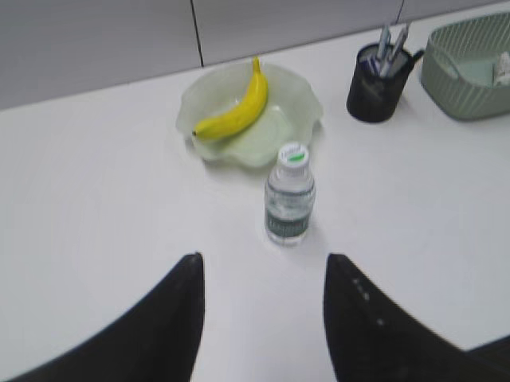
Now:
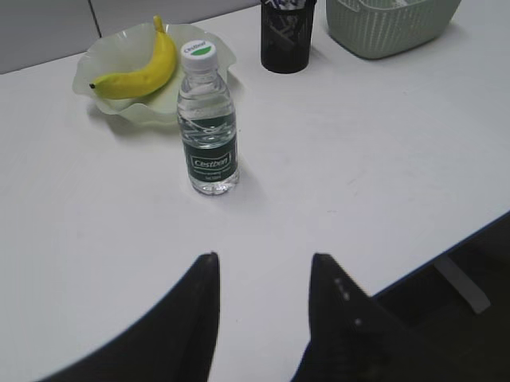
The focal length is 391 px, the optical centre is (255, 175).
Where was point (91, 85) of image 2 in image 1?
[193, 132]
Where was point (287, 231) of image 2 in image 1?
hidden
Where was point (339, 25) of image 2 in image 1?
[433, 79]
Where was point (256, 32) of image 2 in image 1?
[348, 68]
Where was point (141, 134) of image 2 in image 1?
[228, 172]
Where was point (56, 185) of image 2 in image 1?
[156, 212]
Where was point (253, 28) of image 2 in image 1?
[346, 62]
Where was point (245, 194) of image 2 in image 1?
[311, 252]
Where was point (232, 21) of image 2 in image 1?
[326, 52]
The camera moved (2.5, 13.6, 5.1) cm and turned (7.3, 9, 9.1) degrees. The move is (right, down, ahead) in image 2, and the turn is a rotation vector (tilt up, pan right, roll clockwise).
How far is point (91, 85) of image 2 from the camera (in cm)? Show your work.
In image 1: (193, 132)
Lens distortion: small
Corrected for the turn = (193, 132) rotated by (-7.3, -9, -9.1) degrees = (126, 197)
Parallax in y = 197 - 85 = 112 px
Pixels from centre = 197 - 175 = 22 px
Depth = (focal length * move down - pixels from centre * move ahead) / parallax = (391 * 13.6 - 22 * 5.1) / 112 = (5317.6 - 112.2) / 112 = 5205.4 / 112 = 46.5 cm
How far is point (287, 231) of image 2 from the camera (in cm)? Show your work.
In image 1: hidden, so can't triangulate
Depth by eye: about 41.6 cm
